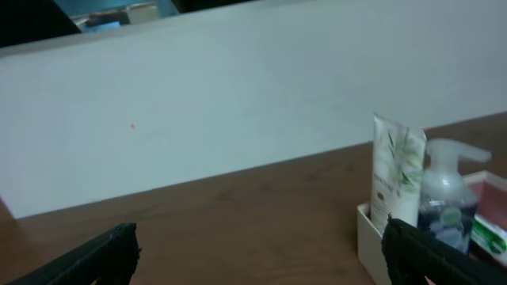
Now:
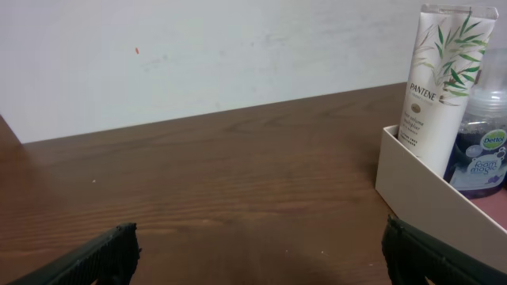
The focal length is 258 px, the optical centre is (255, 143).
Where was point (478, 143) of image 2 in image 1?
[438, 221]
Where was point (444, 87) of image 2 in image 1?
[398, 183]
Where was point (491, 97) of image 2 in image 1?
[443, 183]
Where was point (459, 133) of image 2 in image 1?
[420, 215]
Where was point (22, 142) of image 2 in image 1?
[16, 217]
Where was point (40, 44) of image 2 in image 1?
[43, 126]
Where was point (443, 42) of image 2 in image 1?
[393, 146]
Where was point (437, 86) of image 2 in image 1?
[393, 181]
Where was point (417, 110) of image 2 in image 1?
[382, 198]
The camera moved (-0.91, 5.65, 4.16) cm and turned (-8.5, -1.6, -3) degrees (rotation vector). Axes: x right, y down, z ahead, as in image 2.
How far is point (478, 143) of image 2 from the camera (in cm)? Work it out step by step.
Same point in image 1: (438, 221)
Lens distortion: small
With the camera's turn undone = (438, 221) rotated by (8.5, 1.6, 3) degrees = (439, 191)
Parallax in y = 191 - 143 = 48 px
Pixels from centre = 191 - 143 = 48 px
Depth = (focal length * move down - pixels from centre * move ahead) / parallax = (258 * 5.65 - 48 * 4.16) / 48 = (1457.7 - 199.68) / 48 = 1258.02 / 48 = 26.2 cm
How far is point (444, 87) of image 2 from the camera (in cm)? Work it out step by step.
Same point in image 1: (398, 183)
Lens distortion: small
With the camera's turn undone = (398, 183) rotated by (8.5, 1.6, 3) degrees = (404, 152)
Parallax in y = 152 - 87 = 65 px
Pixels from centre = 152 - 143 = 9 px
Depth = (focal length * move down - pixels from centre * move ahead) / parallax = (258 * 5.65 - 9 * 4.16) / 65 = (1457.7 - 37.44) / 65 = 1420.26 / 65 = 21.9 cm
